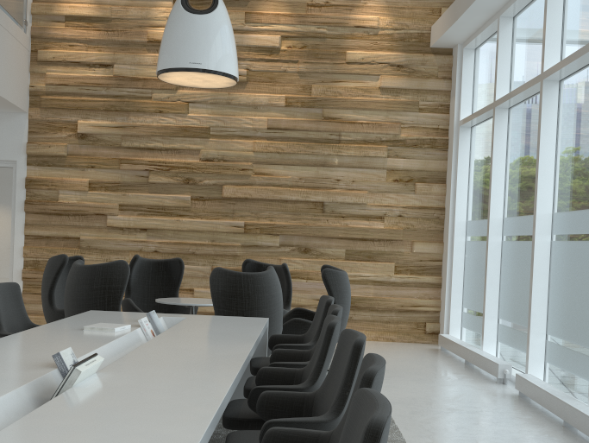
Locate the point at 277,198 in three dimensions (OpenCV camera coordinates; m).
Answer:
(-0.25, -0.33, 11.16)

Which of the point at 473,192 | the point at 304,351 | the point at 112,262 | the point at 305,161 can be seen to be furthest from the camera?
the point at 305,161

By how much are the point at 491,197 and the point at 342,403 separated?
6346 mm

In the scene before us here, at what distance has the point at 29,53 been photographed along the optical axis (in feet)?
37.7

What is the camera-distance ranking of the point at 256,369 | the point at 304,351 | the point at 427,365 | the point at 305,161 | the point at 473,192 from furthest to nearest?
the point at 305,161 → the point at 473,192 → the point at 427,365 → the point at 256,369 → the point at 304,351

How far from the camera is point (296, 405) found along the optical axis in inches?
150

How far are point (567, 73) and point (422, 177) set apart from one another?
12.9 ft

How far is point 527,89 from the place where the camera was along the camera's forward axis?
8.12 meters

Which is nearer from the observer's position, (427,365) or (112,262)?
(112,262)

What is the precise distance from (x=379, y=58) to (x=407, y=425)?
6.59 metres

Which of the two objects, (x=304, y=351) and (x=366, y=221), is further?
(x=366, y=221)

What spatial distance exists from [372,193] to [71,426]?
8843 mm

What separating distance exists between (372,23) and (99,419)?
9.37 meters

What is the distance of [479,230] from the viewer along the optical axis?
1013 cm

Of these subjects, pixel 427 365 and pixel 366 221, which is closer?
pixel 427 365

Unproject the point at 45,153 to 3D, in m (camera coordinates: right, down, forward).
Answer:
(-3.63, -0.99, 11.40)

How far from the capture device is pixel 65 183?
37.3 ft

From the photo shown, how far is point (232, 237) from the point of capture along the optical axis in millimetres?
11227

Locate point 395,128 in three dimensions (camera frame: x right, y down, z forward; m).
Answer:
(1.46, -1.34, 11.10)

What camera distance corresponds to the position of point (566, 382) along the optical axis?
22.9 ft

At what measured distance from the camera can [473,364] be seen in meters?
9.14

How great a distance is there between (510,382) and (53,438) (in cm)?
648

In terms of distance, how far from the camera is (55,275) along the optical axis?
8060mm
